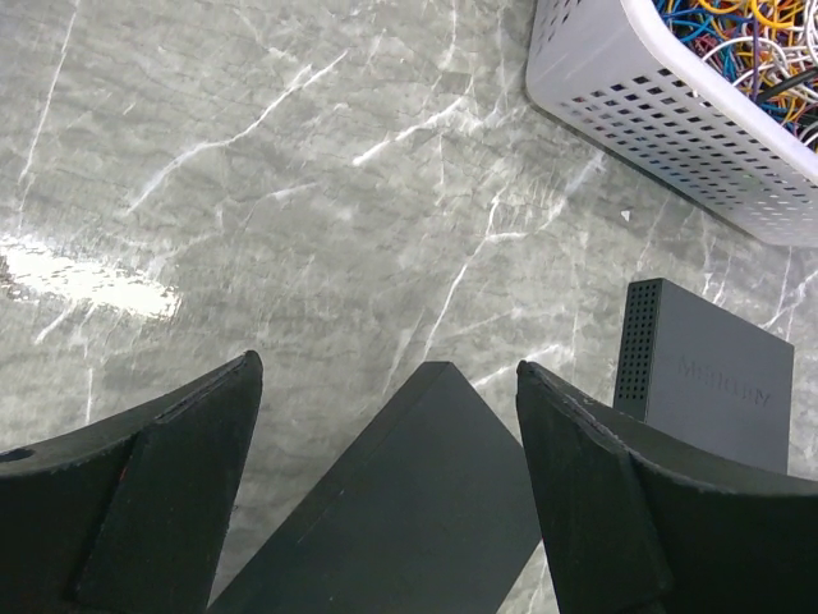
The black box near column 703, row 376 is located 25.9 centimeters from the end effector's fingertips.
